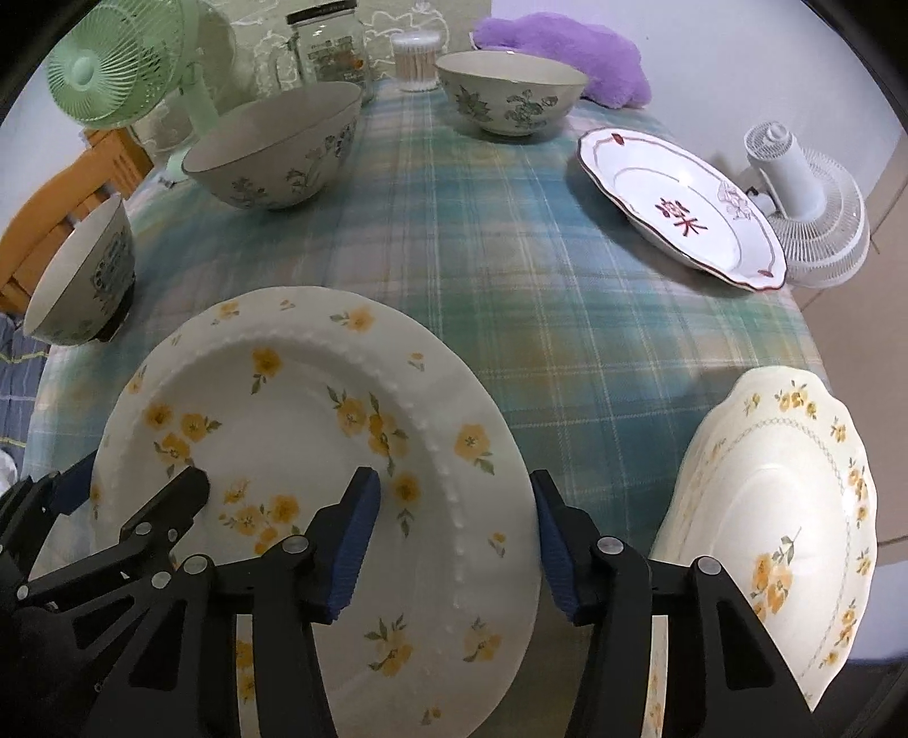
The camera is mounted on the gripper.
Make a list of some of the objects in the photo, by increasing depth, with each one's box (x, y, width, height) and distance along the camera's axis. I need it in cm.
white floral bowl: [183, 82, 178, 128]; 13.4 cm
white red-rimmed plate: [578, 128, 209, 163]; 20.2 cm

